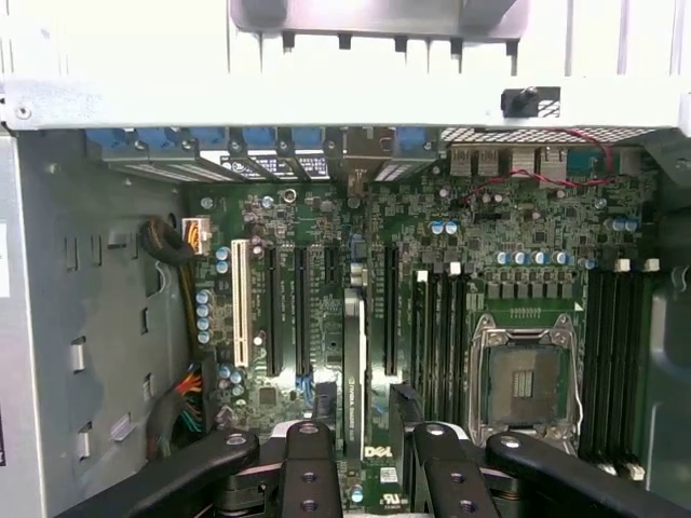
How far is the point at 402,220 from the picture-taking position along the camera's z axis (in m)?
0.291

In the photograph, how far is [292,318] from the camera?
11.65 inches

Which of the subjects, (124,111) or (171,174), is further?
(171,174)

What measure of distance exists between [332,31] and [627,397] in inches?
13.13

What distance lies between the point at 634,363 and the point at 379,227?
0.206 m

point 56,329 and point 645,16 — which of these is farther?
point 645,16

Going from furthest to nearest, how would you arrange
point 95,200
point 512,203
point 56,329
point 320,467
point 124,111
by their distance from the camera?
point 512,203, point 95,200, point 56,329, point 124,111, point 320,467

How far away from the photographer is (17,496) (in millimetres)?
155

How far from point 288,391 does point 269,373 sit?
0.063ft

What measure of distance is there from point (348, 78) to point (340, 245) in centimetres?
16.2

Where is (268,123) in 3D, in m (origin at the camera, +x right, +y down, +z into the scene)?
(-0.025, -0.046, 0.139)

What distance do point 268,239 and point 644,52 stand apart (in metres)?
0.300

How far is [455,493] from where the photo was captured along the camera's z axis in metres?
0.078

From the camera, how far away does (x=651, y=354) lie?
300 millimetres

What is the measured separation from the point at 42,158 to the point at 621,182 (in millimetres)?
332

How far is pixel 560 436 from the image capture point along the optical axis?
30.2 centimetres

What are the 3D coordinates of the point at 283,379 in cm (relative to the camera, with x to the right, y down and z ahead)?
(-4.3, 8.1, 29.9)

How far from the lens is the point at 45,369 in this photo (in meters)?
0.156

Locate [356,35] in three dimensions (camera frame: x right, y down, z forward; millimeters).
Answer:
(9, -160, 295)

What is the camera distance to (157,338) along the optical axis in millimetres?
252

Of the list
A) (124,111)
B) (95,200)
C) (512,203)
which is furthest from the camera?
(512,203)

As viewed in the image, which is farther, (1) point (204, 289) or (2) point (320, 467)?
(1) point (204, 289)

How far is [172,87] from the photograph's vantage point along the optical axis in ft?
0.447
